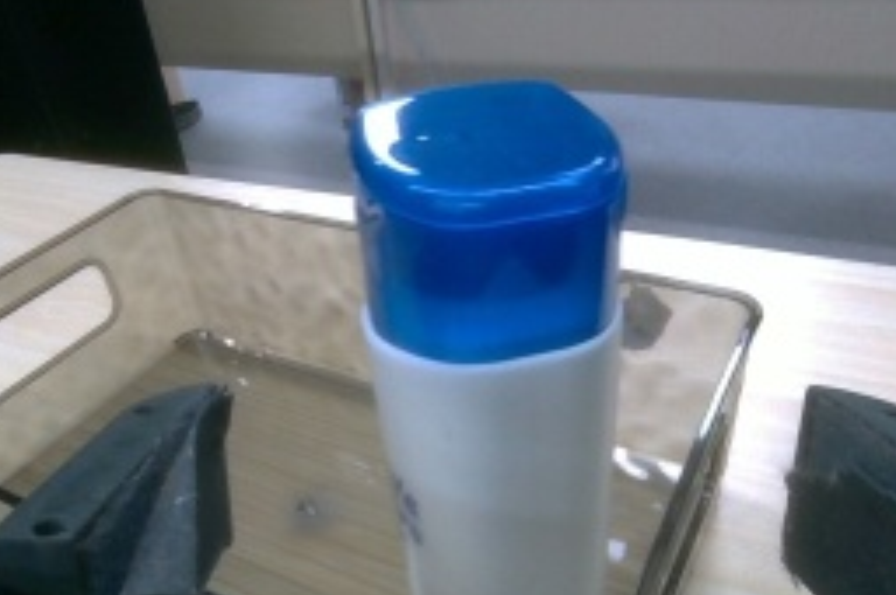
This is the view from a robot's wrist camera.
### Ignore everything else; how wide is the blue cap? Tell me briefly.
Roughly 3.1cm.

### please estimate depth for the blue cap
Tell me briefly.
8.7cm from the camera.

